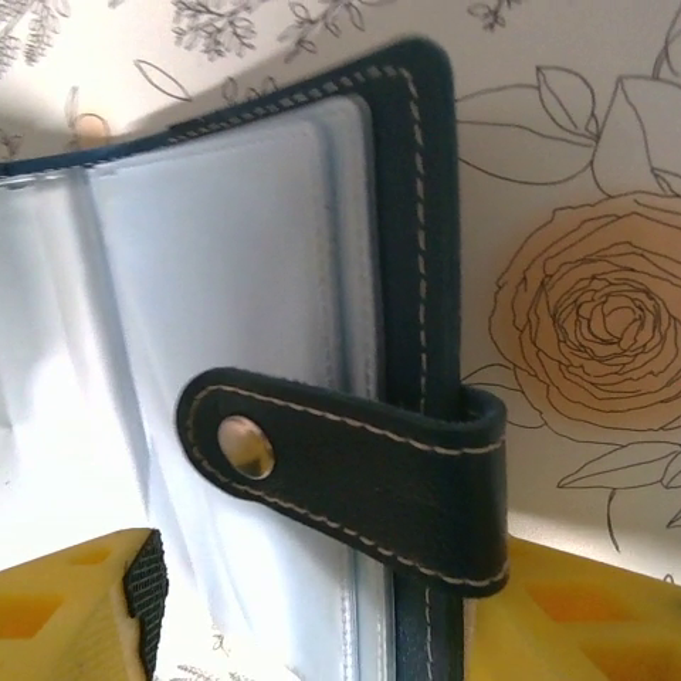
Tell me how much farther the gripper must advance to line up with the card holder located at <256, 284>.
2.4cm.

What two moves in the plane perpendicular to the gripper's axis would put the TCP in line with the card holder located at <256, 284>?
Left by 0.7cm / up by 3.9cm.

